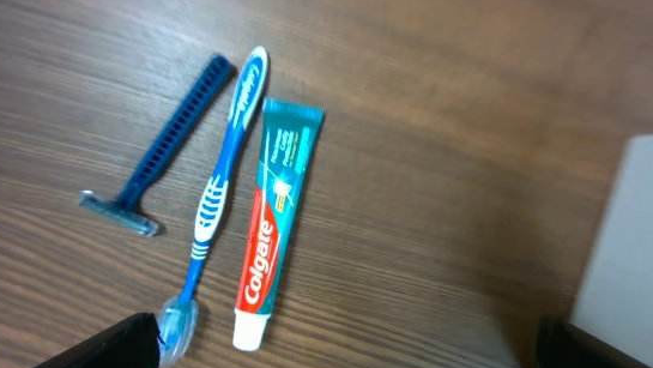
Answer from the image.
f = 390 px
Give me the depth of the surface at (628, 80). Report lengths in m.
Roughly 0.232 meters.
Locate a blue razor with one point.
(161, 146)
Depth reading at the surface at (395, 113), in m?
Roughly 0.234 meters.
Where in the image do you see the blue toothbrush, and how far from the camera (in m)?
(219, 194), 0.226 meters
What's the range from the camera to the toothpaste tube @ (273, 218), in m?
Roughly 0.220 meters.
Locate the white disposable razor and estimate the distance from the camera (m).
The camera can't see the white disposable razor from here.
